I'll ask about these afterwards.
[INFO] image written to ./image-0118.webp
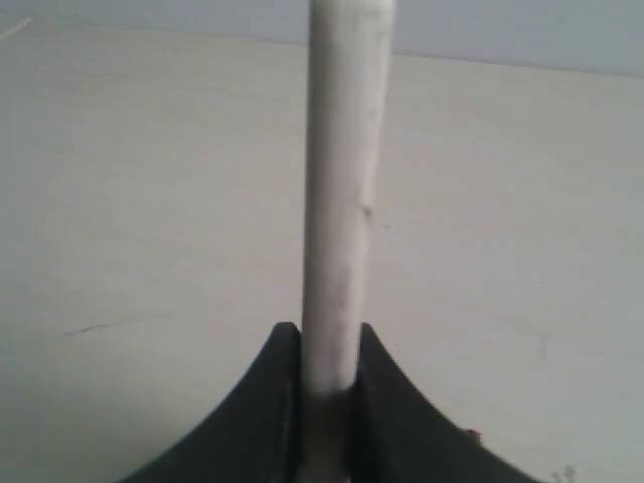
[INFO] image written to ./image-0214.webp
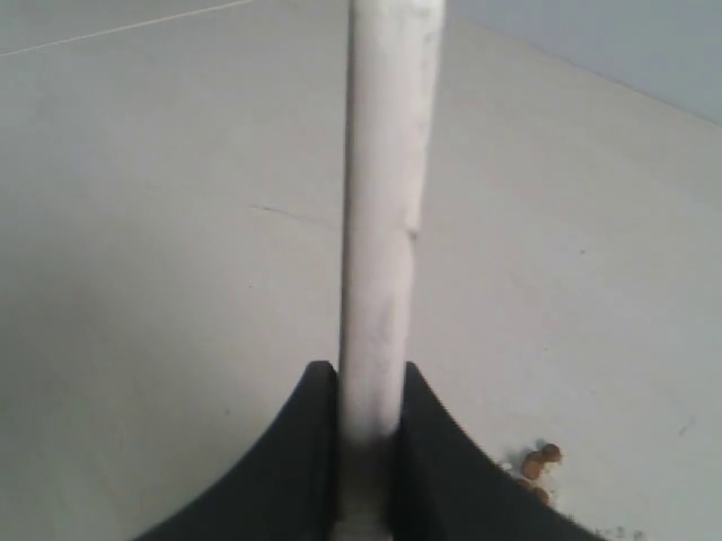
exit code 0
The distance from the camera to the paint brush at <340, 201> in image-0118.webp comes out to 7.4 cm.
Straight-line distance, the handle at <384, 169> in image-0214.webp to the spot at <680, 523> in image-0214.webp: 23.5 cm.
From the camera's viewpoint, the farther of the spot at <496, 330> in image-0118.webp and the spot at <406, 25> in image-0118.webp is the spot at <406, 25> in image-0118.webp.
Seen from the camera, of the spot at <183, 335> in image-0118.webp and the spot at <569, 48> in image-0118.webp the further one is the spot at <569, 48> in image-0118.webp.
